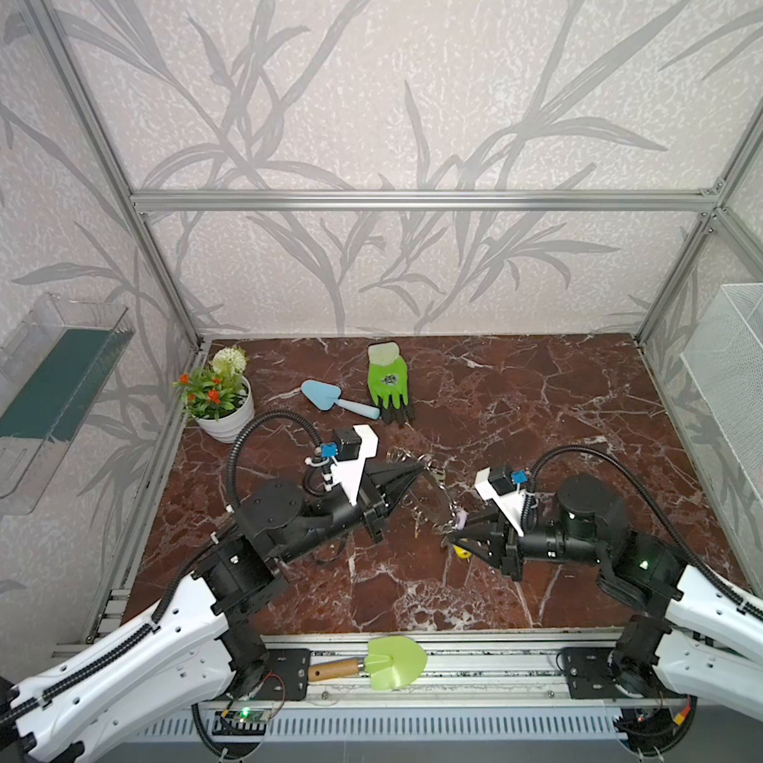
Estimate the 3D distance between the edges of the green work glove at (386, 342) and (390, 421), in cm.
22.6
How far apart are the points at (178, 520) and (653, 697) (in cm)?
86.9
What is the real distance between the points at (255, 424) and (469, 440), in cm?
63.5
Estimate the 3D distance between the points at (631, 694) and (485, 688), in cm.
22.2
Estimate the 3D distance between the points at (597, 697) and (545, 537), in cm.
33.5
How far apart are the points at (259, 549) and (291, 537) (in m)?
0.034
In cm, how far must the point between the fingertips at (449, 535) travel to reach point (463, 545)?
2.6
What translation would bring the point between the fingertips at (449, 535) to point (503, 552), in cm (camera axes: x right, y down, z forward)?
6.5, 0.6, -5.0
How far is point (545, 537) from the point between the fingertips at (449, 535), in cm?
13.4
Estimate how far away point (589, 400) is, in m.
1.107
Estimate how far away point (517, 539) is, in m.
0.596
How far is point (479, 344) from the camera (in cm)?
122.5
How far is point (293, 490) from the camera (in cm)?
50.6
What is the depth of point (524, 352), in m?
1.207
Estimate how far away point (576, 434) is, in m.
1.049
